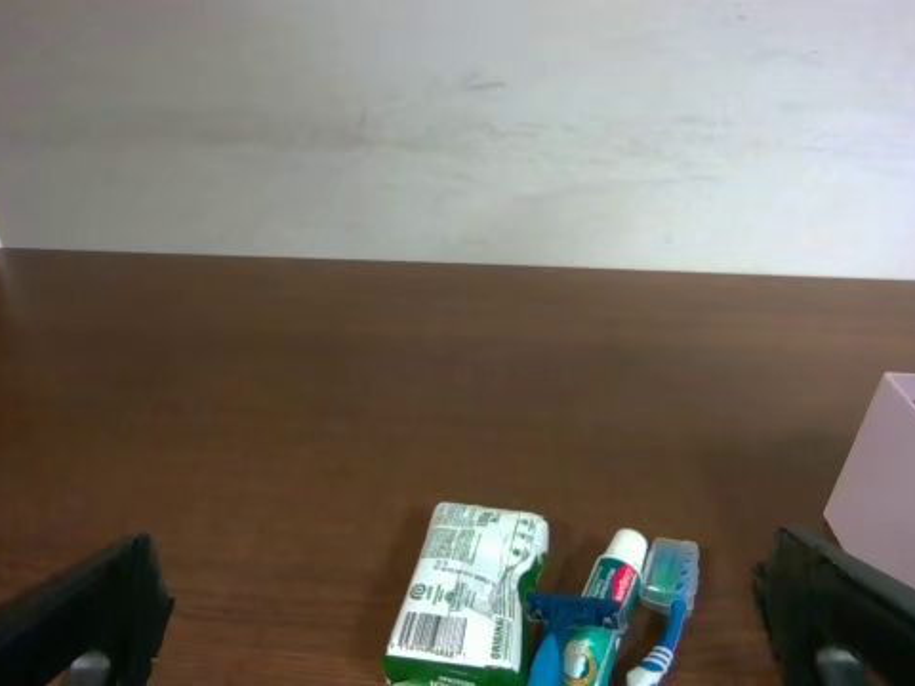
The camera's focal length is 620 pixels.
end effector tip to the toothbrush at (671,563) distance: 226 millimetres.
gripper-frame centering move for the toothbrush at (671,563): Right by 96 millimetres, then down by 146 millimetres.
